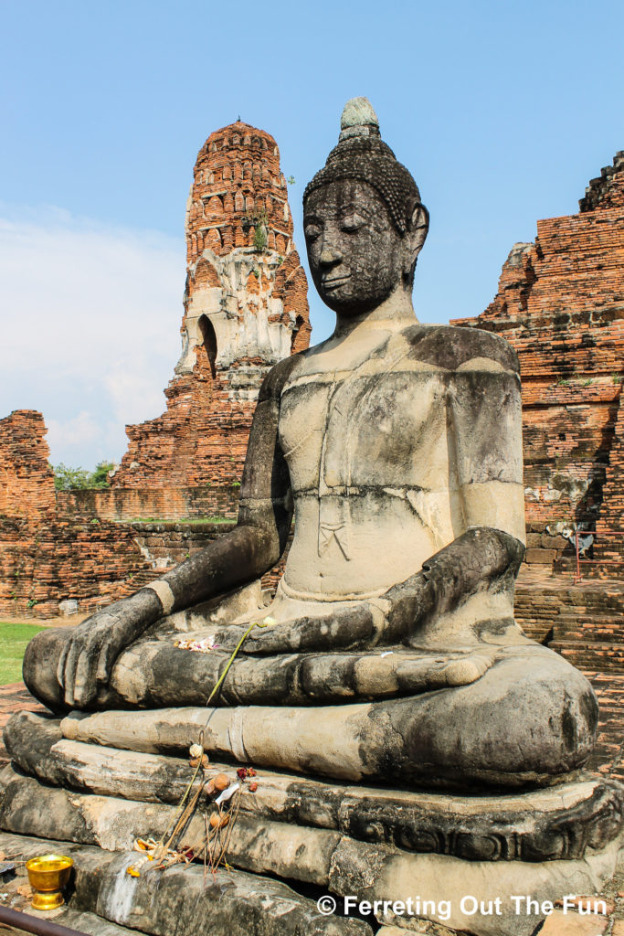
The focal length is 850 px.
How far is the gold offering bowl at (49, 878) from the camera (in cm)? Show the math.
Edges: (49, 854), (49, 909)
True size: about 17.4 cm
Size in pixels = 909 - 854 = 55 px
Depth = focal length * true size / size in pixels = 850 * 17.4 / 55 = 268.9 cm
